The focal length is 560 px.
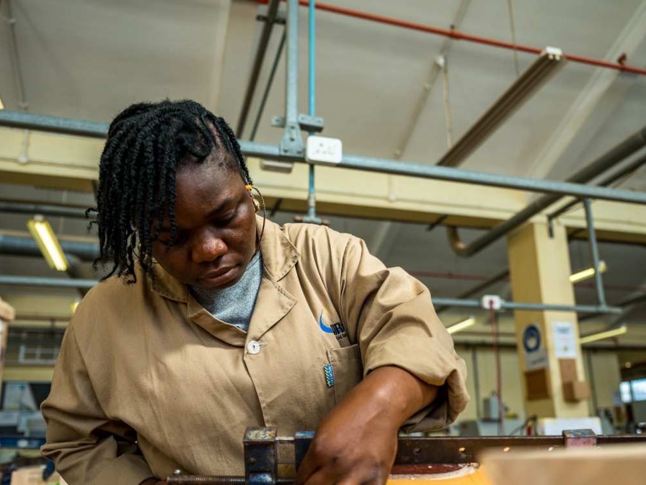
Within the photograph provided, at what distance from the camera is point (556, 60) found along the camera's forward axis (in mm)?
2854

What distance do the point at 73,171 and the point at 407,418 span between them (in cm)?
479

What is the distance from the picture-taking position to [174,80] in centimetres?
460

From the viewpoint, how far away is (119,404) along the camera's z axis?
101 cm

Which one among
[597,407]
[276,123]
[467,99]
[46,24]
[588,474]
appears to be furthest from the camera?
[597,407]

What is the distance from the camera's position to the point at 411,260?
8.92 metres

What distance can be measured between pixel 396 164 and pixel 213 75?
2613mm

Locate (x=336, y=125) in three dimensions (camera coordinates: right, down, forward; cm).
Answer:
(13, -107, 513)

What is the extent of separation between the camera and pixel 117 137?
1.03 m

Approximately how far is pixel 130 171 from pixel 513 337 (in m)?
13.1

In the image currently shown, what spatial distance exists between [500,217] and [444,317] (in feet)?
23.4

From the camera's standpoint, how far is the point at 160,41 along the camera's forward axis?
4323mm

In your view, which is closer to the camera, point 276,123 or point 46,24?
point 276,123

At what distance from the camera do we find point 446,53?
468cm

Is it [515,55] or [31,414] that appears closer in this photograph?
[515,55]

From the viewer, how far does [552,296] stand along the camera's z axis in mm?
5686

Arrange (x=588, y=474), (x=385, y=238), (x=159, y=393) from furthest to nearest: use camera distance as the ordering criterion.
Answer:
(x=385, y=238) → (x=159, y=393) → (x=588, y=474)

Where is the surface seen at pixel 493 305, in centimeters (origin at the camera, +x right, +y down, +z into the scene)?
(137, 51, 447)

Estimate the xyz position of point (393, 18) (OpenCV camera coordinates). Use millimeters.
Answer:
(563, -1776, 4439)

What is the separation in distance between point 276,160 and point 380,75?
9.15 feet

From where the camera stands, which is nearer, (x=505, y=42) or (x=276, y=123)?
(x=276, y=123)

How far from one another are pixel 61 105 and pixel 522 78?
367cm

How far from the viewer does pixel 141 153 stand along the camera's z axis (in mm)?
986
